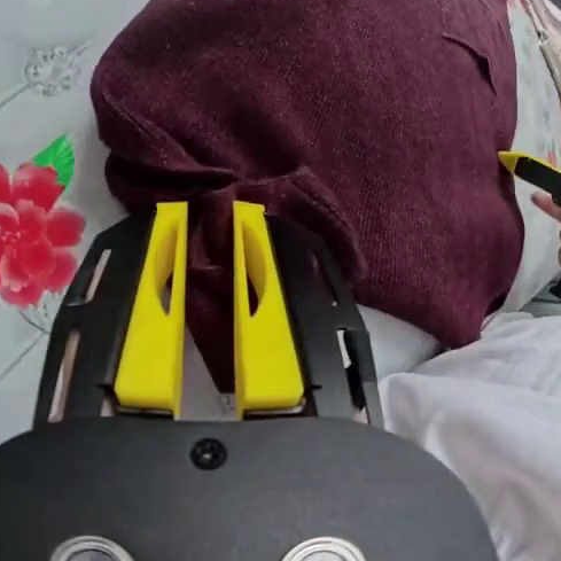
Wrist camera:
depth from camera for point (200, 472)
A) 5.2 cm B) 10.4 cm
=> A
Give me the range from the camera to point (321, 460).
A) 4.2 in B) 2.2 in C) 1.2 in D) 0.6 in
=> B
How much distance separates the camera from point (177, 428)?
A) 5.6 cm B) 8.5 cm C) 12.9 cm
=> A
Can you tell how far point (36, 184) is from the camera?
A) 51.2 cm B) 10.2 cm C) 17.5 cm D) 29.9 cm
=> C
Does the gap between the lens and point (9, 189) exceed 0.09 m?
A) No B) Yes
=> B
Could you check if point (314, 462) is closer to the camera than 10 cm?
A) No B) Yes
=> B
